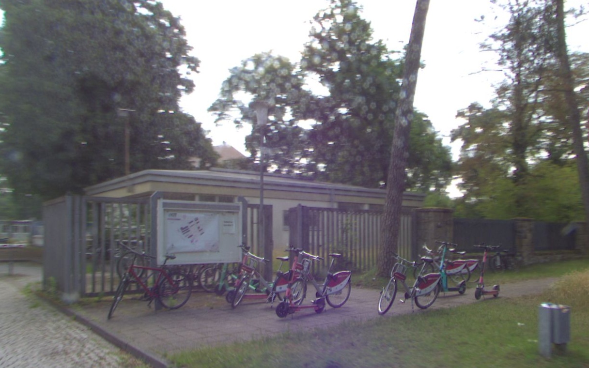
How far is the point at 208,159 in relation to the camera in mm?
34330

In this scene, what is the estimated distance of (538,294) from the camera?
36.9 ft

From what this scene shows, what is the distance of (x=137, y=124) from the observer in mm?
28611

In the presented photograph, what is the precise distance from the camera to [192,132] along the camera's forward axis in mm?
33139

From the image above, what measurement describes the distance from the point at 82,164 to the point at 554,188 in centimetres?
2904

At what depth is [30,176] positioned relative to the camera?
3400 cm

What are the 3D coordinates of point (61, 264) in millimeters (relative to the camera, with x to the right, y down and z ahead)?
(-5167, 1726, 10610)

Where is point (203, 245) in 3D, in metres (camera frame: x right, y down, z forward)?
(-1.88, 1.23, 9.84)

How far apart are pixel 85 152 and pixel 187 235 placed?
2205cm

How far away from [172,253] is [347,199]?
683 inches

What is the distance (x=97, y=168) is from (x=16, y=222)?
42632mm

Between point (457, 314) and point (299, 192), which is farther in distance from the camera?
point (299, 192)

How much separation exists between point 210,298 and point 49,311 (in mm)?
3160

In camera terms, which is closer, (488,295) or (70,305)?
(70,305)

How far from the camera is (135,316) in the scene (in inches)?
329

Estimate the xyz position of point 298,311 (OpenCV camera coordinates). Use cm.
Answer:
(7, 217, 830)

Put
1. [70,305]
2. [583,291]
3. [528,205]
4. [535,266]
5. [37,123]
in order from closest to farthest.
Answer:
[70,305], [583,291], [535,266], [528,205], [37,123]

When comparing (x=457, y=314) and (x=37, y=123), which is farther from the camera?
(x=37, y=123)

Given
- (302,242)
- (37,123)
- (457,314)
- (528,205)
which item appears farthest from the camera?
(37,123)

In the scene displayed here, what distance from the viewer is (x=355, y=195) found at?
26.4 metres

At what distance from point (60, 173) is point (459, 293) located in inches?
1087

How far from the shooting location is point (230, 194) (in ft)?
71.4

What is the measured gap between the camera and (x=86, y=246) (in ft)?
33.6
